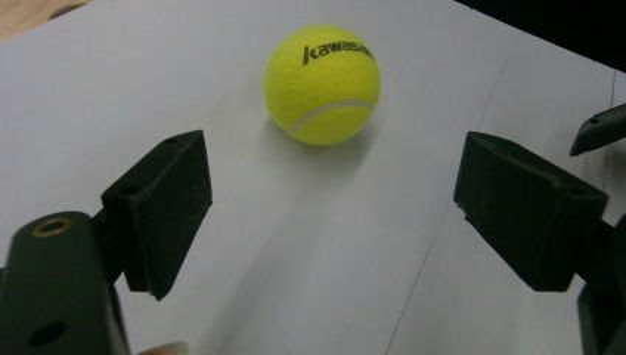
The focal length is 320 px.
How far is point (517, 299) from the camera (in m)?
0.170
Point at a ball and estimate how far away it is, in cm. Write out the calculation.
Position in the image: (322, 83)
Edges: (294, 138), (347, 31)
Size in pixels = √((347 − 294)² + (138 − 31)²) = 119 px
Real size ≈ 6.3 cm
Depth = focal length × real size / size in pixels = 320 × 6.3 / 119 = 16.9 cm
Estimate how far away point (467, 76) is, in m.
0.268
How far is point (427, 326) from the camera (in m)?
0.155
